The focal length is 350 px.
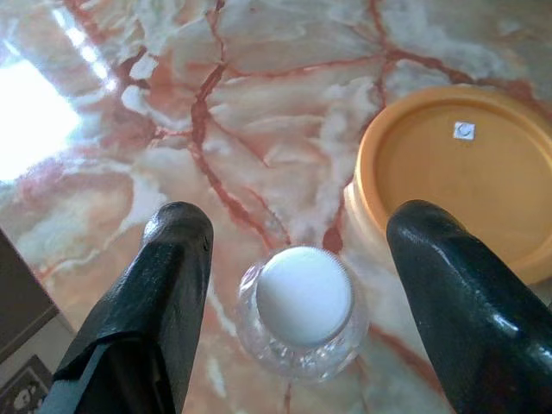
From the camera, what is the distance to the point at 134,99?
0.30 meters

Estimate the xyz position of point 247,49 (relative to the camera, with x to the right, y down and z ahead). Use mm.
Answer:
(-30, -142, 320)

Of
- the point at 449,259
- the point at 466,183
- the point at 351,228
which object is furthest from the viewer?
the point at 351,228

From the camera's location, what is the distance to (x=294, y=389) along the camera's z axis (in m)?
0.20

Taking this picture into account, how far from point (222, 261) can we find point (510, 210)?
0.18 m

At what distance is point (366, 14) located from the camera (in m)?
0.33

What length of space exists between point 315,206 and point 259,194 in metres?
0.04

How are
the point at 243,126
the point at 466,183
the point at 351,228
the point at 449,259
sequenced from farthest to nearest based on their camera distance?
the point at 243,126 > the point at 351,228 > the point at 466,183 > the point at 449,259

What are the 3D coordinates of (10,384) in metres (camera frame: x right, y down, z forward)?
(-0.709, 0.473, 0.917)

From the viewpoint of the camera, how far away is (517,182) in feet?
0.66

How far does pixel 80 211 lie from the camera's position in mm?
258

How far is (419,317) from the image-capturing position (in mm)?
86

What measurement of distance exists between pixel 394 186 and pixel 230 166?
125 millimetres

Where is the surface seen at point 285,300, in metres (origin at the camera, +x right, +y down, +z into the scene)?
(0.001, 0.027, 0.098)

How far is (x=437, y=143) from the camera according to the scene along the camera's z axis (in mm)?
212

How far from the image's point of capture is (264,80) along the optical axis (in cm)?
30.3

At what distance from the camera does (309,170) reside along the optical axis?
26.4 cm

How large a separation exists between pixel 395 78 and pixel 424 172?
129 millimetres

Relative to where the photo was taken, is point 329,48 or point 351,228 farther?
point 329,48

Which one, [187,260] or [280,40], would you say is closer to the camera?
[187,260]

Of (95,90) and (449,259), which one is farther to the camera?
(95,90)

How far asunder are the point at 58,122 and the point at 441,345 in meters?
0.33

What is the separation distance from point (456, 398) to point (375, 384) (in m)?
0.15
